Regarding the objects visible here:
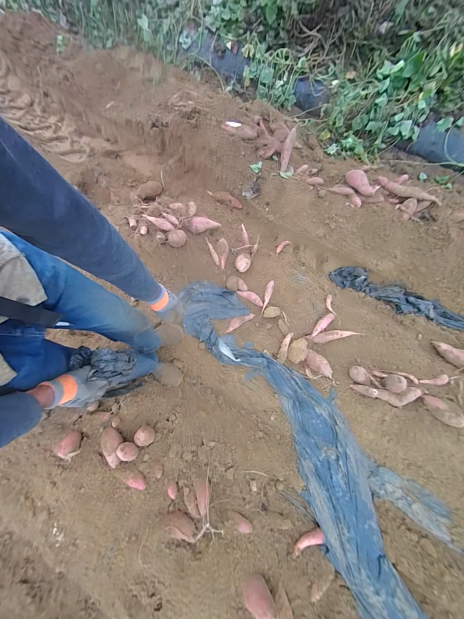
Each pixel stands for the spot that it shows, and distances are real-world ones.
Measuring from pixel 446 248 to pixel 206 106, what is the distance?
1.651 meters

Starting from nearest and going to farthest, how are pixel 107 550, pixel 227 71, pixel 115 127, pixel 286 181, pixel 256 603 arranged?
1. pixel 256 603
2. pixel 107 550
3. pixel 286 181
4. pixel 115 127
5. pixel 227 71

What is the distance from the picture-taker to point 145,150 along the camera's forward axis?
152.3cm

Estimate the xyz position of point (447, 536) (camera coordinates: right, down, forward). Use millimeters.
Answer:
(1021, 1076, 1036)

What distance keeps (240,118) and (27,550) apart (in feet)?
8.681

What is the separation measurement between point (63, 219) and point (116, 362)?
43.2cm

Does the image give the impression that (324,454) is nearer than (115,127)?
Yes

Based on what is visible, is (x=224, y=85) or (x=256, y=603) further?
(x=224, y=85)

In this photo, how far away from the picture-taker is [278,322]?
1217 mm

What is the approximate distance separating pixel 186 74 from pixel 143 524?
128.78 inches

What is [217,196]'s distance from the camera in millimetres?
1498

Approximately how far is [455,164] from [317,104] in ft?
3.557

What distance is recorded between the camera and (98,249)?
370mm

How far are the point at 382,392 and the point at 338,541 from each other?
27.45 inches

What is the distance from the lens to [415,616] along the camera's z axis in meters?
0.956

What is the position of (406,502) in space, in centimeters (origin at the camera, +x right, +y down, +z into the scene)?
(85.1, 94.1, 106.2)

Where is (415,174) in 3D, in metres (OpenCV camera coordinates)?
(1.401, -1.026, 1.665)

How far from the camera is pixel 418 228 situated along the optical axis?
49.49 inches

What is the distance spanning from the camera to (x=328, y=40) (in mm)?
1522

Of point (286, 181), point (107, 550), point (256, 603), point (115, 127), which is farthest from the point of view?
point (115, 127)

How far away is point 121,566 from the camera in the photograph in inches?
37.89

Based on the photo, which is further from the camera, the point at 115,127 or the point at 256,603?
the point at 115,127

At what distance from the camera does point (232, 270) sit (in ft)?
4.286
